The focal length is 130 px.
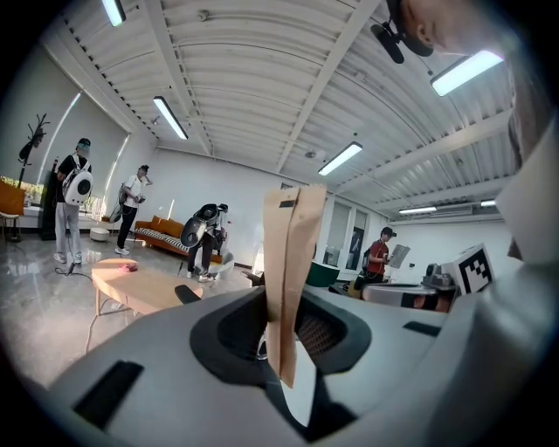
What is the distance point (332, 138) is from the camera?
198.1cm

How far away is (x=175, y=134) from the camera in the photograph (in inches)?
93.62

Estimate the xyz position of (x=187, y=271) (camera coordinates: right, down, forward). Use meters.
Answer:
(-1.700, 0.905, 2.054)

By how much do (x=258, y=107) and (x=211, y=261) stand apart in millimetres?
3008

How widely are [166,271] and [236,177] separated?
2722 millimetres

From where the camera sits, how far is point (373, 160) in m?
2.17

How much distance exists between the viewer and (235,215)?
10.963 feet

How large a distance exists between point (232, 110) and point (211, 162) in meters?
1.81

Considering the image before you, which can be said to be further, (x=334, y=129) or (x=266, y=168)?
(x=266, y=168)

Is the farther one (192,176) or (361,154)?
(192,176)

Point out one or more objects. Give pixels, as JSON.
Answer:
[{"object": "packet", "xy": [293, 253]}]

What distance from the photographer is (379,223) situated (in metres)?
4.42

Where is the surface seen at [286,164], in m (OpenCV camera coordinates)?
(0.164, -1.518, 3.242)

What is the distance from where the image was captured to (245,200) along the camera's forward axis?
3.42 metres

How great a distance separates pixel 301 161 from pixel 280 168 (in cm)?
60.9

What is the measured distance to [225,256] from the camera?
2.75 metres

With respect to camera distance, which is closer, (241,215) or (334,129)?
(334,129)

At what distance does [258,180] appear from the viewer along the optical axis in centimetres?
351.4
